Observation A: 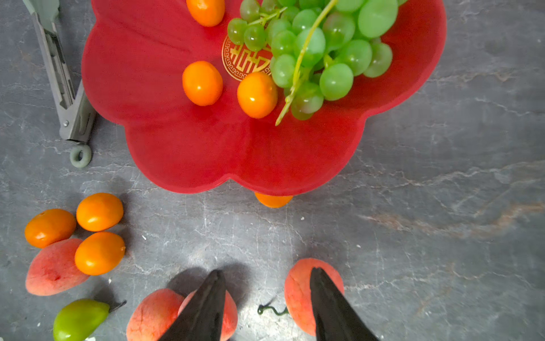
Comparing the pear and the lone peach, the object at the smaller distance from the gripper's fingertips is the lone peach.
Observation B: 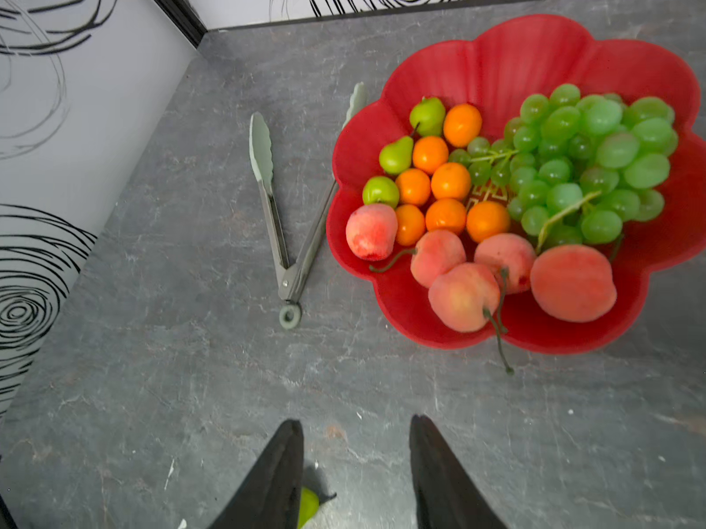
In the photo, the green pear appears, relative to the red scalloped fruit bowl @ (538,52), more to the left.
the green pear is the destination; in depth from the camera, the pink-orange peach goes farther
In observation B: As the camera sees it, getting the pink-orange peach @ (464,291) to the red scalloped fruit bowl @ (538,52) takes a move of 8.0 centimetres to the right, 17.4 centimetres up and 5.8 centimetres forward.
